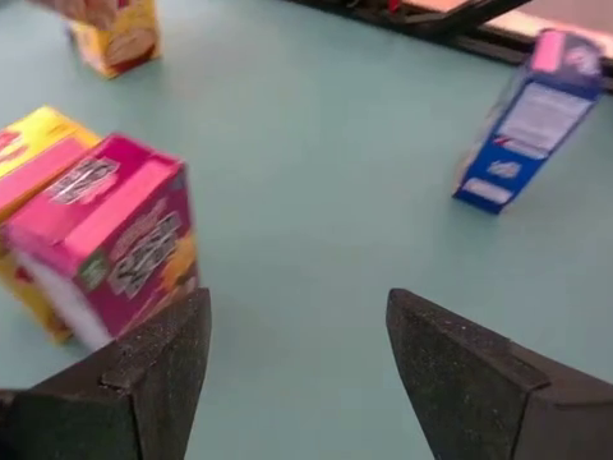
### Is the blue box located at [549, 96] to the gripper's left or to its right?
Right.

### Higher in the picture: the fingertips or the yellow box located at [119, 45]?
The yellow box located at [119, 45].

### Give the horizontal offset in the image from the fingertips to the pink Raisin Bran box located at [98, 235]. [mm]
75 millimeters to the left.

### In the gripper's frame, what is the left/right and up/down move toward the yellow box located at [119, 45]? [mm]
154 millimeters to the left, 92 millimeters up.

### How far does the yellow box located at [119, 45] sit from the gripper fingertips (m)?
Approximately 0.394 meters.

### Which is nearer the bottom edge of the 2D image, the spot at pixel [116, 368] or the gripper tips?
The spot at pixel [116, 368].

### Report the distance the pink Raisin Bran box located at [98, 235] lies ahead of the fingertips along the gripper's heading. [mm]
Approximately 56 millimeters.

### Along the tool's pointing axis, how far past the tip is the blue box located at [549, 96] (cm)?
Approximately 18.2 centimeters.

